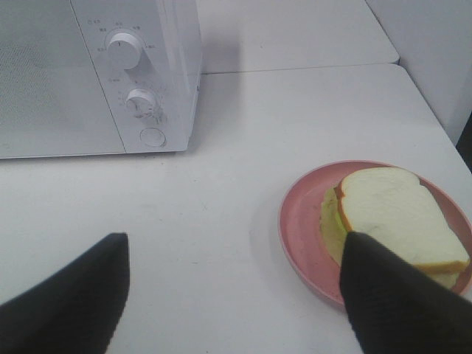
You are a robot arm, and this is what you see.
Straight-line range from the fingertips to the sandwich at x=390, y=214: 32.3 cm.
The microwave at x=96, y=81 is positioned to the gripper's left.
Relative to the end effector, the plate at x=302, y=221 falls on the right.
